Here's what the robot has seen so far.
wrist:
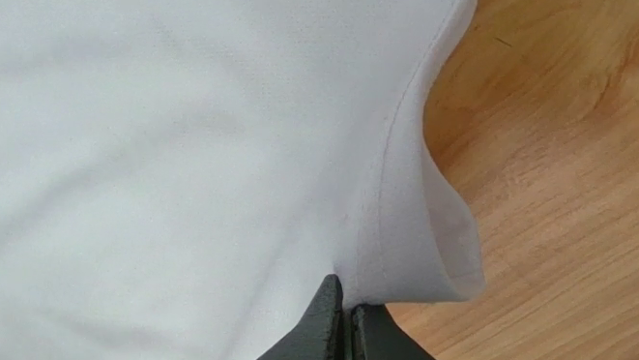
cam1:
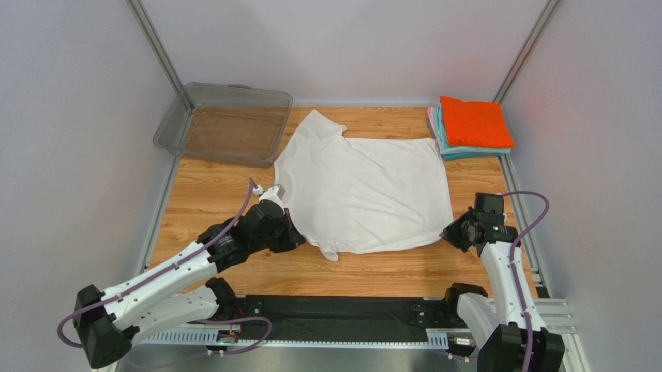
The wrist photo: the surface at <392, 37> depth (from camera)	18.0 cm
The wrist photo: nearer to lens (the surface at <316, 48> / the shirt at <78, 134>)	the surface at <316, 48>
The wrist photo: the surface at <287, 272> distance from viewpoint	24.5 cm
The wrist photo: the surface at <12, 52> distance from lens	25.8 cm
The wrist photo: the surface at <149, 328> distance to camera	30.8 cm
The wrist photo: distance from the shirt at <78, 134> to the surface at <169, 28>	7.4 cm
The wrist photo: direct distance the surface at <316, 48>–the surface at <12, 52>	13.9 cm
